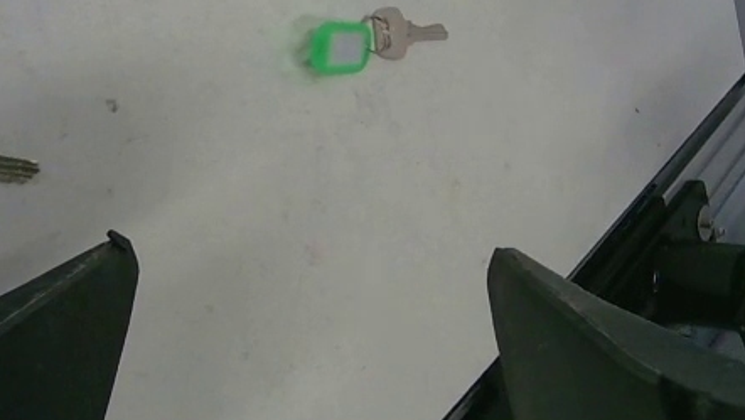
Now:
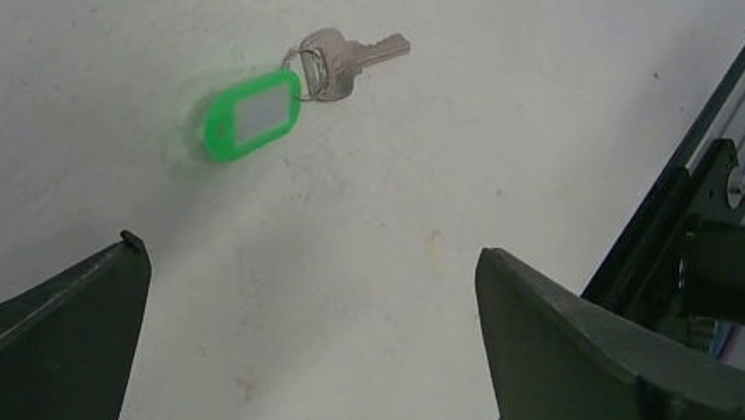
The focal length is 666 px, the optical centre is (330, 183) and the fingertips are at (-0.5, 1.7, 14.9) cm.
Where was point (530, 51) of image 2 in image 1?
[537, 61]
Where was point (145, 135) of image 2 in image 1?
[267, 49]
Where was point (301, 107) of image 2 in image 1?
[370, 56]
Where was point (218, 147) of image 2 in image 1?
[313, 65]
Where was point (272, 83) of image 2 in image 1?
[354, 30]
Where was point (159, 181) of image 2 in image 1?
[272, 82]
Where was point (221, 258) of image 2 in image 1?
[305, 151]
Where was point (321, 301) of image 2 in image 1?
[369, 207]
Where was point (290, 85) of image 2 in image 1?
[365, 36]
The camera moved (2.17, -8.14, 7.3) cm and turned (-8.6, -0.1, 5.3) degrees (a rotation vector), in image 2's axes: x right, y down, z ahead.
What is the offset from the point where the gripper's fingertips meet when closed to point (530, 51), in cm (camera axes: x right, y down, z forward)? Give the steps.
In image 1: (537, 61)
Lens distortion: small
Without the rotation = (537, 61) rotated by (8.6, 0.1, -5.3) degrees = (530, -66)
Disparity in y = -66 − 51 = -117 px
Pixels from centre = -66 − 183 = -249 px
Depth = (focal length × move down − pixels from centre × move ahead) ÷ disparity = (666 × (-8.14) − (-249) × 7.3) ÷ (-117) = (-5421.24 − (-1817.7)) ÷ (-117) = -3603.54 ÷ (-117) = 30.8 cm
Right of the camera = (x − centre x) × depth ÷ focal length = (530 − 330) × 30.8 ÷ 666 = 9.2 cm
Down from the camera = (y − centre y) × depth ÷ focal length = (51 − 183) × 30.8 ÷ 666 = -6.1 cm
Offset = (right, down, depth) − fingertips = (9.2, -6.1, 30.8) − (-0.5, 1.7, 14.9) = (9.7, -7.8, 15.9) cm
Between the fingers? no
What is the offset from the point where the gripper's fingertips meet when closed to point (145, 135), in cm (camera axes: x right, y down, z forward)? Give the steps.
In image 1: (267, 49)
Lens distortion: small
Without the rotation = (267, 49) rotated by (8.6, 0.1, -5.3) degrees = (248, -52)
Disparity in y = -52 − 135 = -187 px
Pixels from centre = -52 − 183 = -235 px
Depth = (focal length × move down − pixels from centre × move ahead) ÷ disparity = (666 × (-8.14) − (-235) × 7.3) ÷ (-187) = (-5421.24 − (-1715.5)) ÷ (-187) = -3705.74 ÷ (-187) = 19.8 cm
Right of the camera = (x − centre x) × depth ÷ focal length = (145 − 330) × 19.8 ÷ 666 = -5.5 cm
Down from the camera = (y − centre y) × depth ÷ focal length = (135 − 183) × 19.8 ÷ 666 = -1.4 cm
Offset = (right, down, depth) − fingertips = (-5.5, -1.4, 19.8) − (-0.5, 1.7, 14.9) = (-5.0, -3.1, 4.9) cm
Between the fingers? no
